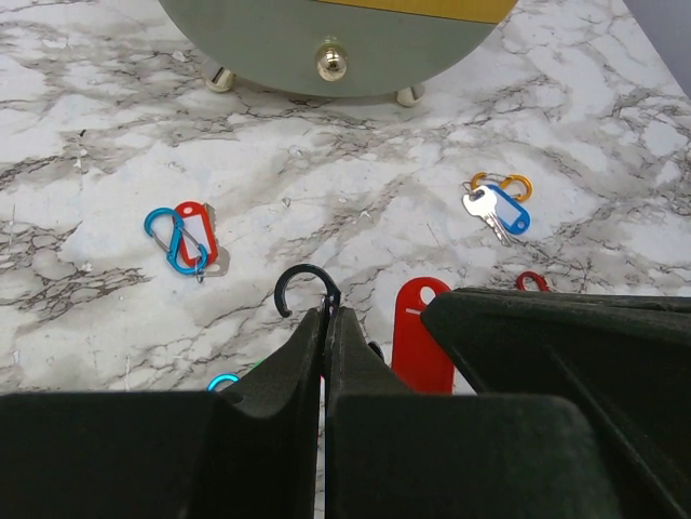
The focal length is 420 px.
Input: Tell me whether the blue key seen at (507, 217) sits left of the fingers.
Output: no
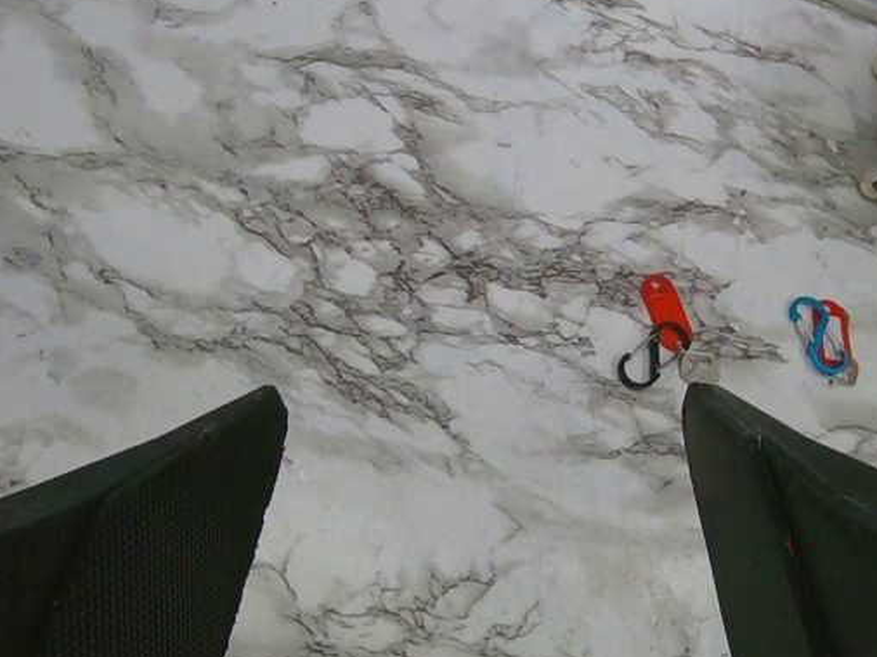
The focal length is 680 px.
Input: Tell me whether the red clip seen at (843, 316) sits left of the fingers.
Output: no
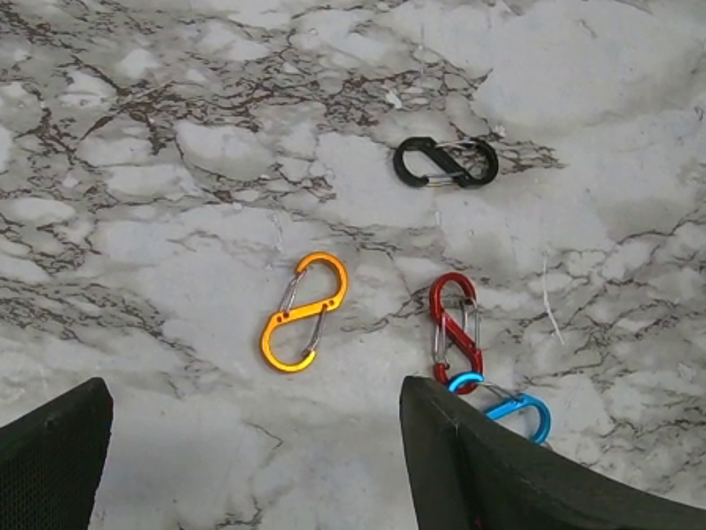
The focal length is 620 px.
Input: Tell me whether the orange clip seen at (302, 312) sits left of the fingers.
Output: no
